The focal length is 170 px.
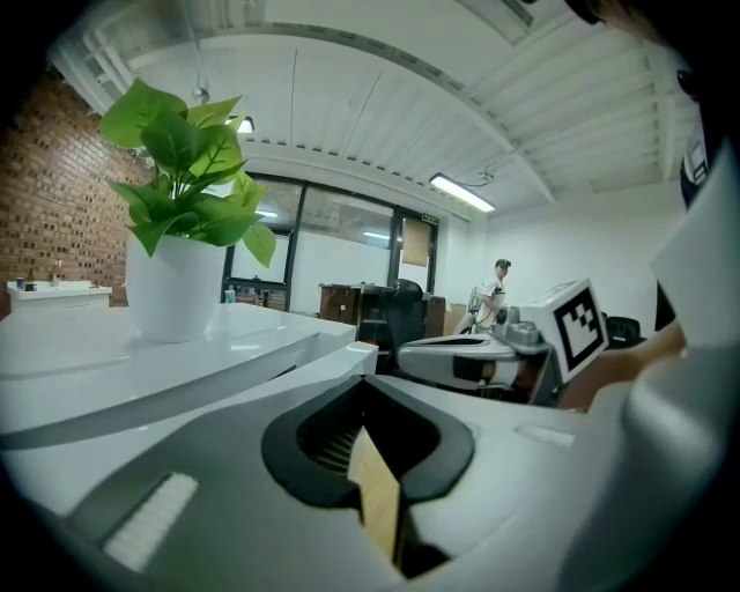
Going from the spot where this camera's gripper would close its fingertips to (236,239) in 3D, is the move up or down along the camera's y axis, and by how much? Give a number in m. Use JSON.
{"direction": "up", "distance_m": 0.107}

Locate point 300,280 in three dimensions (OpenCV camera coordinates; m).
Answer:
(-0.953, -0.196, 2.413)

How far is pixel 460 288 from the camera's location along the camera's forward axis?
3008 millimetres

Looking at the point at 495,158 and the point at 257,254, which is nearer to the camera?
the point at 257,254

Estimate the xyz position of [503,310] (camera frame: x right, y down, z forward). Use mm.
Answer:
(144, 17, 156)

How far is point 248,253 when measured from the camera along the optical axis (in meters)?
2.156

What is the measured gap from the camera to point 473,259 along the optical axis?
2989mm

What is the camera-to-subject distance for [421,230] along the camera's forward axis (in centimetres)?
303.6

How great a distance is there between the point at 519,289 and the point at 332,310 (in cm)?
285.7

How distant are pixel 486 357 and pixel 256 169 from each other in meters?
3.142

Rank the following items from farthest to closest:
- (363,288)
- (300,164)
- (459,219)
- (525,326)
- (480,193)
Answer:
(459,219) > (480,193) > (300,164) > (363,288) > (525,326)

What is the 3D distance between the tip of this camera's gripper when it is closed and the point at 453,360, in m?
0.065

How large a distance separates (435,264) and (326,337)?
327.3cm

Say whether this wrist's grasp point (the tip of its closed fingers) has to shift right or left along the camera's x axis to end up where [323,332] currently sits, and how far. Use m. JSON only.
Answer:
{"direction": "left", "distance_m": 0.069}

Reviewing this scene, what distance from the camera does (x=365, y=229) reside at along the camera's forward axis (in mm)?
2718

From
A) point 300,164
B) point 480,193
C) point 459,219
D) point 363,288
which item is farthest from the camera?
point 459,219

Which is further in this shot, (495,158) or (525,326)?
(495,158)

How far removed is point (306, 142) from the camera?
1800 millimetres

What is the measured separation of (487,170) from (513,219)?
1.108 m

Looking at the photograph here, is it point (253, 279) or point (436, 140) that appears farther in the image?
point (253, 279)

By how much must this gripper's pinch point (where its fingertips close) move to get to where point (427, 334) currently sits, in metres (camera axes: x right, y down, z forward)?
(0.606, 0.360, 1.578)

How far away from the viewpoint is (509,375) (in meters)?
0.112

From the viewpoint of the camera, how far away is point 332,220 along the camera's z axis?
252.6 centimetres

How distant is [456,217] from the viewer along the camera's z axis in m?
2.948

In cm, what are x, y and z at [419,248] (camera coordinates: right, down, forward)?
(95.4, -83.6, 303.7)

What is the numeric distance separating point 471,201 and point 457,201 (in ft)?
3.158

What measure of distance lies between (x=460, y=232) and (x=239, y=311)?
3.583 meters
